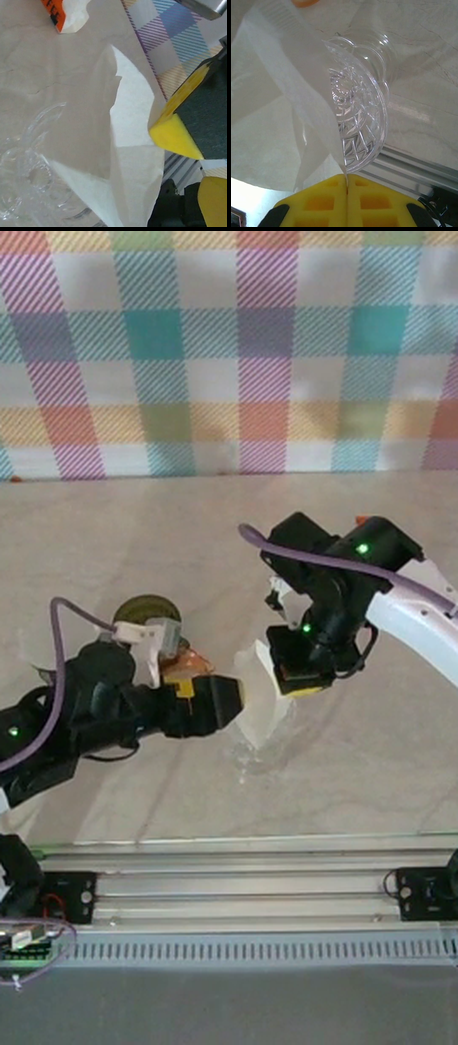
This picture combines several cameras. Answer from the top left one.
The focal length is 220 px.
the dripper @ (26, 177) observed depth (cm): 30
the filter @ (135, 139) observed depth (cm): 16
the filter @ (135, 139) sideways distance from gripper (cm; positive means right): 3
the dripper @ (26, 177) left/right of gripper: left
